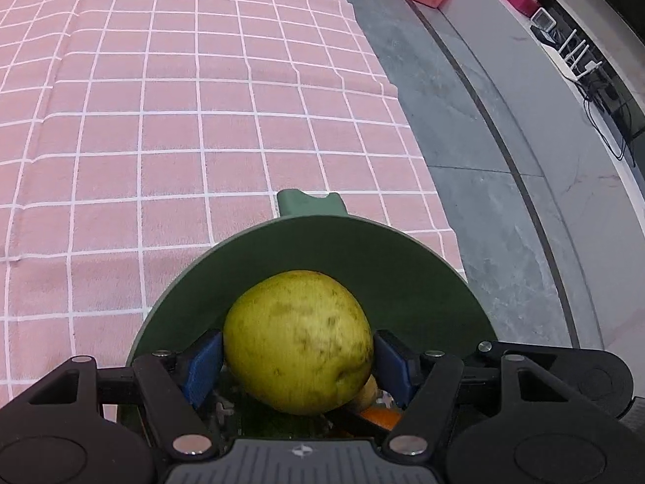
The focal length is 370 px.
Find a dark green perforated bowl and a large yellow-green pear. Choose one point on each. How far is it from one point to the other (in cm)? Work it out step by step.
Dark green perforated bowl: at (423, 276), depth ≈ 19.3 cm
Large yellow-green pear: at (298, 340), depth ≈ 12.5 cm
Gap in the image plane ≈ 7.0 cm
Depth gap = 19.3 - 12.5 = 6.8 cm
Distance = √(gap in the image plane² + depth gap²) = √(7.0² + 6.8²) = 9.8 cm
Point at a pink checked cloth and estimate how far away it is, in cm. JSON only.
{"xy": [102, 118], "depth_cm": 23.9}
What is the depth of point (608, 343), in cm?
96.4
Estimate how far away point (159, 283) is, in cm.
21.2
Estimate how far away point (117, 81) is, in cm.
25.6
